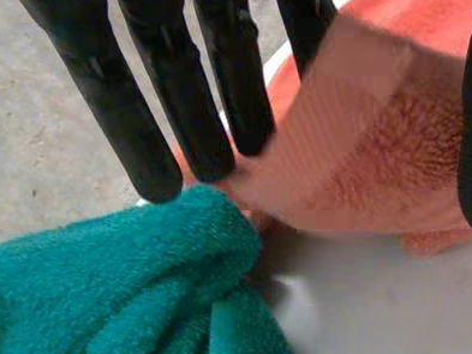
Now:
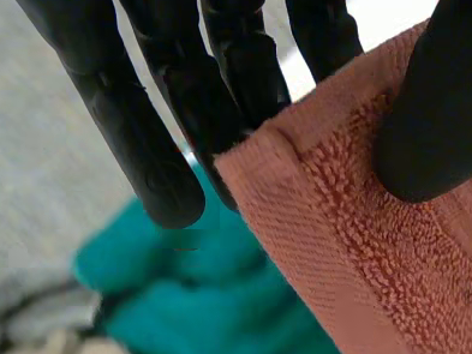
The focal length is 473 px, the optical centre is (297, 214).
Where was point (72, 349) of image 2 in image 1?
out of view
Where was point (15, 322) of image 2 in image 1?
out of view
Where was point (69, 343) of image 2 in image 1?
out of view
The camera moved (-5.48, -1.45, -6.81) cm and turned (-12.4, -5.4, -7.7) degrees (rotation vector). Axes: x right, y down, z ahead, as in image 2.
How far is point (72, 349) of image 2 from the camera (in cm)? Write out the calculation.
In image 1: out of view, so can't triangulate
Depth ≈ 30.4 cm
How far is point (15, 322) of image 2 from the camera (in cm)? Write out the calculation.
In image 1: out of view, so can't triangulate
Depth ≈ 32.7 cm
